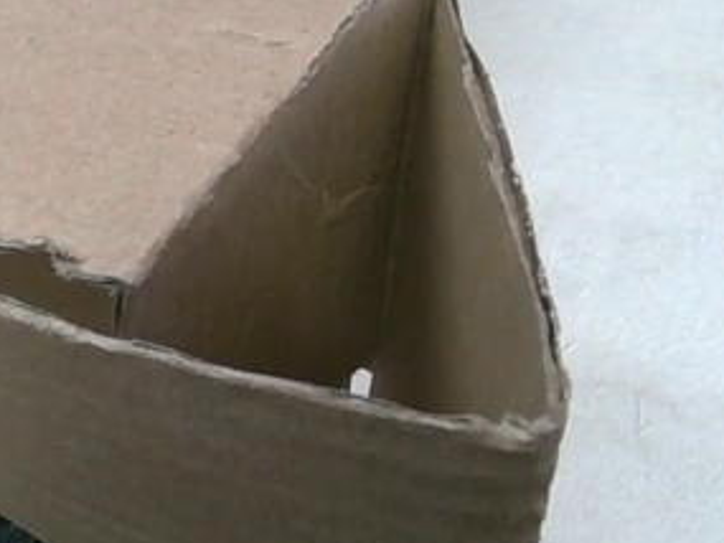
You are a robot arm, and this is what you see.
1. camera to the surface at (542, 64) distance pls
about 14.3 inches
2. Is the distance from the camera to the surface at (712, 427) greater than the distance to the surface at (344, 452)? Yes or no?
yes
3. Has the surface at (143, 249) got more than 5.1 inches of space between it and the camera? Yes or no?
no
